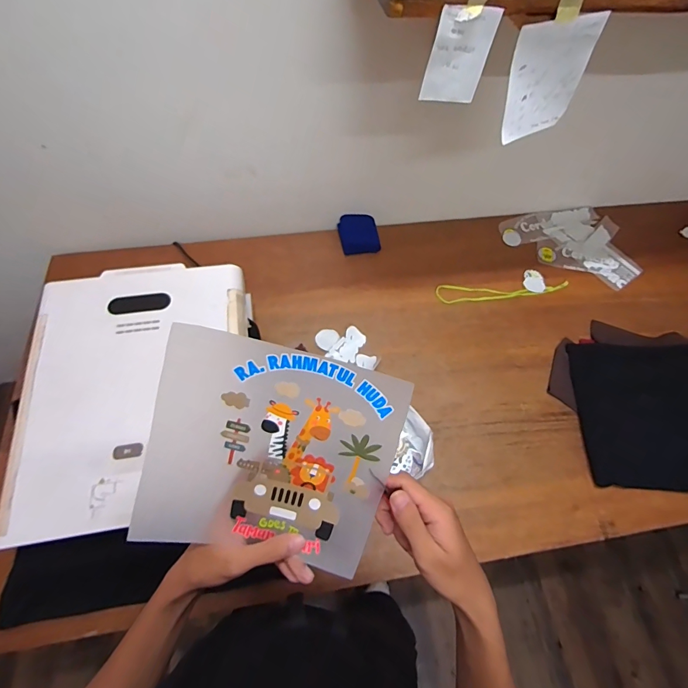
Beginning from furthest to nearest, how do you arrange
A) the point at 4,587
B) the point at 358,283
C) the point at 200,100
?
the point at 358,283 → the point at 200,100 → the point at 4,587

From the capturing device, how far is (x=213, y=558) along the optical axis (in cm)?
35.0

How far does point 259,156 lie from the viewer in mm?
975

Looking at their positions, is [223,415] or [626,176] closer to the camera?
[223,415]

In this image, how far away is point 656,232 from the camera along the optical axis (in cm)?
123.5

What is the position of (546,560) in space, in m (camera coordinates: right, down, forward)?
(0.783, 0.837, 1.500)

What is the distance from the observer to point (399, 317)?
3.384ft

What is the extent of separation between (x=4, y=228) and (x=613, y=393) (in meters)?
1.83

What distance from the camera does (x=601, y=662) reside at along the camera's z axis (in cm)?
135.5

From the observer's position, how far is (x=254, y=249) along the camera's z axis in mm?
1109

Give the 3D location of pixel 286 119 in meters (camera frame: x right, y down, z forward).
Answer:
(-0.139, -0.541, 0.935)

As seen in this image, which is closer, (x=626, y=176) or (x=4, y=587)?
(x=4, y=587)

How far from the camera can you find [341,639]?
1.576ft

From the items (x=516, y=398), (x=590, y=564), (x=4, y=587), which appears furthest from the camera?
(x=590, y=564)

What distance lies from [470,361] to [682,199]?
39.62 inches

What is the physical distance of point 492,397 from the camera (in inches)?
36.43

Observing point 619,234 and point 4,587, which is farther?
point 619,234

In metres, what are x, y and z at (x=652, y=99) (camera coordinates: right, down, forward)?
(0.861, -0.682, 1.082)

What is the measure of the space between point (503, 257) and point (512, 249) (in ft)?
0.16

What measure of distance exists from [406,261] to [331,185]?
11.80 inches

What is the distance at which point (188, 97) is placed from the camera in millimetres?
795

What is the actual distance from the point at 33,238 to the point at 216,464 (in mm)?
1503

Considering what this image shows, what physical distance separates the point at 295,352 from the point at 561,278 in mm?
1045
